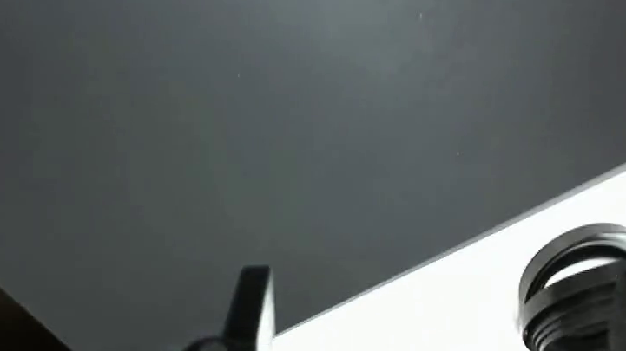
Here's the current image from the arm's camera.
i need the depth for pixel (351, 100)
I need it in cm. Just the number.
70.3
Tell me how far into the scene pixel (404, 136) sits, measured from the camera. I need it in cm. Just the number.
73.2
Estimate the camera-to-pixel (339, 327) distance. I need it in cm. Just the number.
87.3
